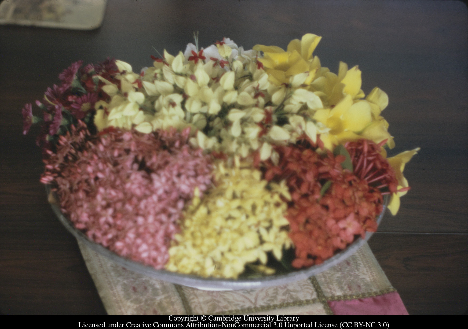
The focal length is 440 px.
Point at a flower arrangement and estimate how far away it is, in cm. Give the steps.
Position in the image: (219, 157)
Opposite edges: (25, 132), (404, 166)
Size in the image = √((404 - 25)² + (166 - 132)²) = 381 px
Real size ≈ 35.0 cm
Distance from the camera = focal length · real size / size in the image = 440 · 35.0 / 381 = 40.4 cm
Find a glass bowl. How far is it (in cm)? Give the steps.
Position in the image: (213, 281)
Opposite edges: (59, 220), (368, 239)
Size in the image = √((368 - 59)² + (239 - 220)²) = 310 px
Real size ≈ 27.7 cm
Distance from the camera = focal length · real size / size in the image = 440 · 27.7 / 310 = 39.3 cm
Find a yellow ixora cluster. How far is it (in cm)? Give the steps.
Position in the image: (232, 225)
Opposite edges: (178, 272), (284, 184)
Size in the image = √((284 - 178)² + (272 - 184)²) = 138 px
Real size ≈ 12.0 cm
Distance from the camera = focal length · real size / size in the image = 440 · 12.0 / 138 = 38.3 cm
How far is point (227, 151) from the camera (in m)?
0.41
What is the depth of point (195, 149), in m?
0.41
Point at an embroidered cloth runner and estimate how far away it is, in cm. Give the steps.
Position in the image: (289, 298)
Opposite edges: (97, 288), (399, 295)
Size in the image = √((399 - 97)² + (295 - 288)²) = 302 px
Real size ≈ 33.5 cm
Distance from the camera = focal length · real size / size in the image = 440 · 33.5 / 302 = 48.8 cm
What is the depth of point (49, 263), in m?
0.50
